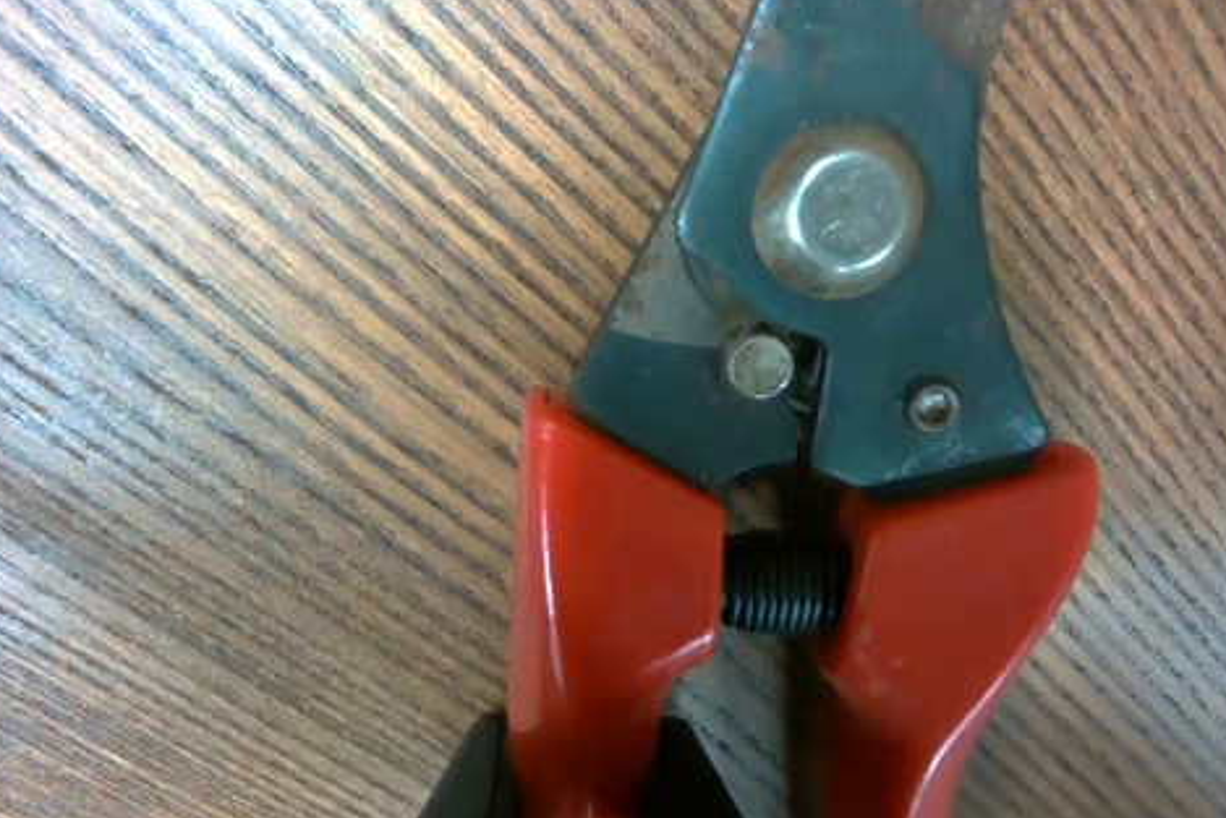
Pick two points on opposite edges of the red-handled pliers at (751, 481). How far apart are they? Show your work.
Physical size ≈ 5.0 cm
Edges: (526, 405), (1068, 590)
Size in the image = √((1068 - 526)² + (590 - 405)²) = 573 px
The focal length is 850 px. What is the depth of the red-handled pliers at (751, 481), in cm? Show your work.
Depth = focal length × physical size / size in the image = 850 × 5.0 / 573 = 7.4 cm
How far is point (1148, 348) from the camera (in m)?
0.090
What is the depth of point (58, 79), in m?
0.072
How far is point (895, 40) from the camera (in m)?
0.062
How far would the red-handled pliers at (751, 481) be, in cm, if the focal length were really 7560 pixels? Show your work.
Depth = focal length × physical size / size in the image = 7560 × 5.0 / 573 = 66.0 cm
